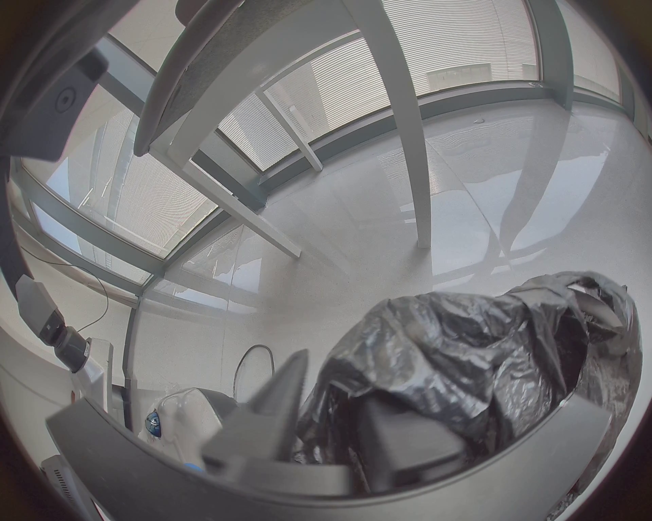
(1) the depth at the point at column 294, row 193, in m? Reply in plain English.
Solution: The camera is separated from the point at column 294, row 193 by 0.640 metres.
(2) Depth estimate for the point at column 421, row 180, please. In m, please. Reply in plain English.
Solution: The distance from the camera to the point at column 421, row 180 is 0.185 metres.
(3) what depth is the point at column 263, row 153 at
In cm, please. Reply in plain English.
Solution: The point at column 263, row 153 appears at a camera distance of 65.4 centimetres.
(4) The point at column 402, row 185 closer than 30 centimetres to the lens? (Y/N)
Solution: N
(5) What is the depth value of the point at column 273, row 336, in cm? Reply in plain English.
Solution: The distance between the lens and the point at column 273, row 336 is 42.3 centimetres.
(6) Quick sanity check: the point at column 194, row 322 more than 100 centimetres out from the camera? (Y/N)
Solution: N
